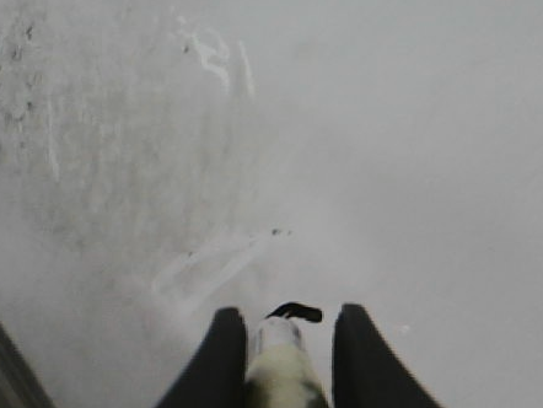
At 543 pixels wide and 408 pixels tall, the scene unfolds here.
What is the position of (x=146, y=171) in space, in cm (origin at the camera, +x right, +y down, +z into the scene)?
(-4.4, -1.2, 21.4)

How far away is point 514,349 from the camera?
164 mm

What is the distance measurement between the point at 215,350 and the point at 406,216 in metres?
0.10

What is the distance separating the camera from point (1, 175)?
0.773ft

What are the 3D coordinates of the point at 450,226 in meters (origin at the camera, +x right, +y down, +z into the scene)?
(0.052, 0.007, 0.174)

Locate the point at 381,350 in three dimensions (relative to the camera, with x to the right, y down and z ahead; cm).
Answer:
(1.8, 2.3, 9.6)

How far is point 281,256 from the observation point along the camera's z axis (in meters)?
0.19

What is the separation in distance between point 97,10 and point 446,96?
0.14 metres

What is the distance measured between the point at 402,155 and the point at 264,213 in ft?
0.16

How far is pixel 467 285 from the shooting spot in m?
0.17

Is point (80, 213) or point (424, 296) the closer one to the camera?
point (424, 296)

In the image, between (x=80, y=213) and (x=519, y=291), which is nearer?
(x=519, y=291)

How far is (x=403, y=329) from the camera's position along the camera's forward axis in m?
0.17

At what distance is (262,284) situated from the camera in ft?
0.63

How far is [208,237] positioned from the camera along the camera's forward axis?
0.20 metres

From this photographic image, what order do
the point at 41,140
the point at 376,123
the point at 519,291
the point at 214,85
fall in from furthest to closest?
the point at 41,140, the point at 214,85, the point at 376,123, the point at 519,291

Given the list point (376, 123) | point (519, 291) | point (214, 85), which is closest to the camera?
point (519, 291)

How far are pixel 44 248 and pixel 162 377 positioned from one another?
0.219ft

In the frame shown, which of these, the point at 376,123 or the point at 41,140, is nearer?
the point at 376,123

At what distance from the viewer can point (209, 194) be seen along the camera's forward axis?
0.20 metres

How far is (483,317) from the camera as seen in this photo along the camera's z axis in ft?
0.55

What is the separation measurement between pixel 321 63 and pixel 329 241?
0.190 ft

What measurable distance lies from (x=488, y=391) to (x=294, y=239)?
0.07 m
